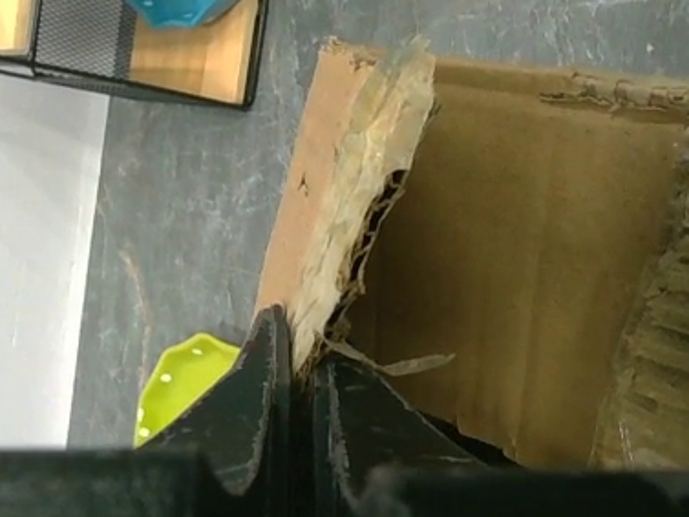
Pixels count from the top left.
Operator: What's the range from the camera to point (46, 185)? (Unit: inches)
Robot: 25.6 inches
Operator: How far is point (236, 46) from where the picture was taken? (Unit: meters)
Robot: 0.496 meters
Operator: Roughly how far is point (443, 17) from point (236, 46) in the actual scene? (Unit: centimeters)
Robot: 16.8 centimeters
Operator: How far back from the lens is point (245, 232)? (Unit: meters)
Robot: 0.505 meters
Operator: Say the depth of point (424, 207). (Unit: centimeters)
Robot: 14.9 centimeters
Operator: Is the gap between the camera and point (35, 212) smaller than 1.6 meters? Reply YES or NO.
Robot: YES
